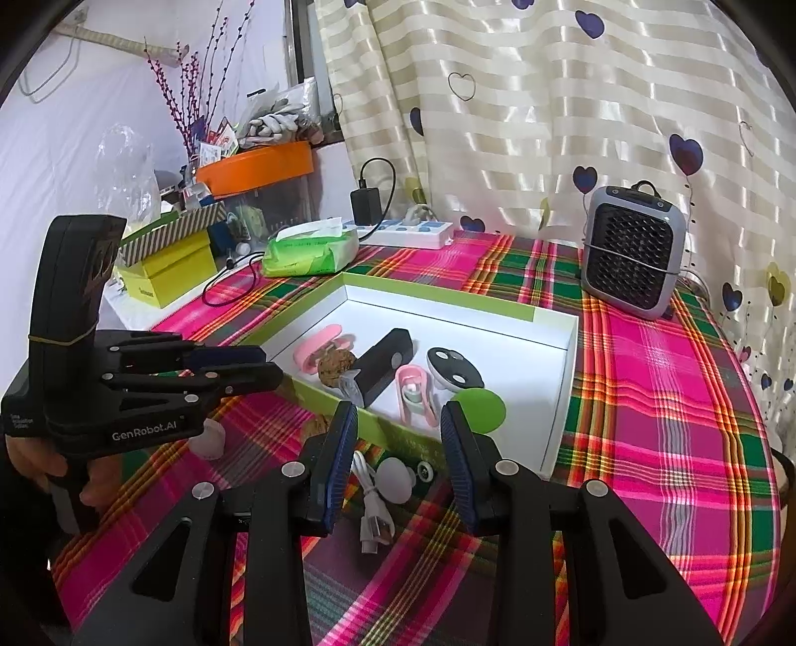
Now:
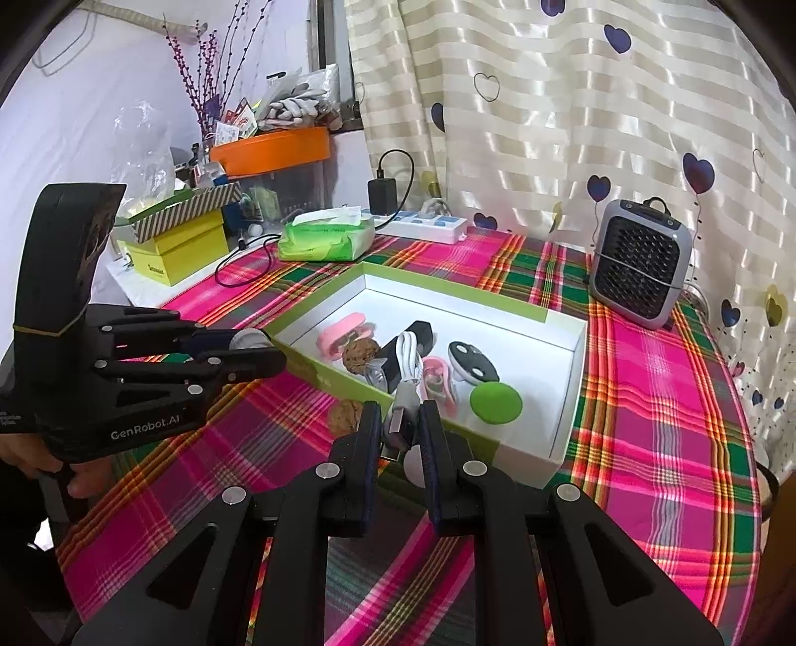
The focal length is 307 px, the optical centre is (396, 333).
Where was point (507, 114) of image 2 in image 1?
[485, 112]
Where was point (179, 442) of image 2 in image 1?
[162, 461]
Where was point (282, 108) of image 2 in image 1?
[262, 125]
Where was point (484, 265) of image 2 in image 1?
[471, 267]
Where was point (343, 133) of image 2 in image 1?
[325, 146]
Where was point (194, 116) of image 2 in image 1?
[179, 138]
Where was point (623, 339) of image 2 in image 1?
[620, 333]
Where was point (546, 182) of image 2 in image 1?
[531, 178]
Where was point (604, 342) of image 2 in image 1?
[600, 337]
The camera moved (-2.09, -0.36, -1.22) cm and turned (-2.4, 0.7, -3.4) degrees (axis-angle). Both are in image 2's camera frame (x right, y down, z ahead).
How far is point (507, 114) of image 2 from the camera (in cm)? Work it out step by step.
Match in image 1: (485, 112)
Lens distortion: too large to triangulate
Estimated depth ~ 37.6 cm
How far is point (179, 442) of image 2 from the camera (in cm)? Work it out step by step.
Match in image 1: (162, 461)
Lens distortion: too large to triangulate
Estimated depth ~ 18.8 cm
